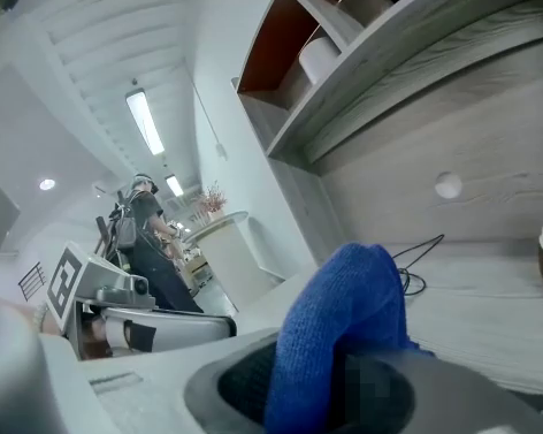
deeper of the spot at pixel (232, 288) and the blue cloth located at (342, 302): the spot at pixel (232, 288)
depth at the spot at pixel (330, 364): 59 mm
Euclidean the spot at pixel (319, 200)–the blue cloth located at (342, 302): 434 mm
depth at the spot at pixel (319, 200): 485 mm
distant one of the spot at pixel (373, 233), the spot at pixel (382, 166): the spot at pixel (373, 233)
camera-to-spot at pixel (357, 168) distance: 381 mm
